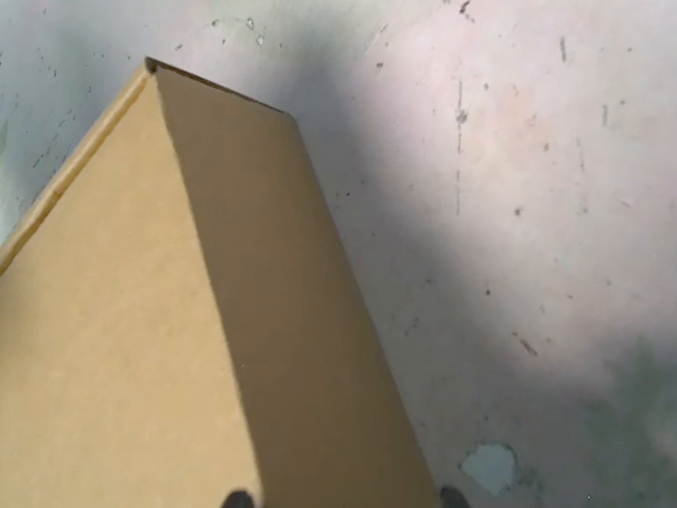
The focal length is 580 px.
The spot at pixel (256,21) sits 19.5 cm from the camera.
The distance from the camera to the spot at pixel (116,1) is 26.4 cm.
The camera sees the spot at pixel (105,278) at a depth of 14.5 cm.
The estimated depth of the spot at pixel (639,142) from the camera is 11.4 cm.
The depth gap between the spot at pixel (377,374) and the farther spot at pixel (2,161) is 19.2 cm.
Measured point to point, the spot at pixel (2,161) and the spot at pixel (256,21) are 22.1 cm apart.
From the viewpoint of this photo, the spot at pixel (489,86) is 13.6 cm away.
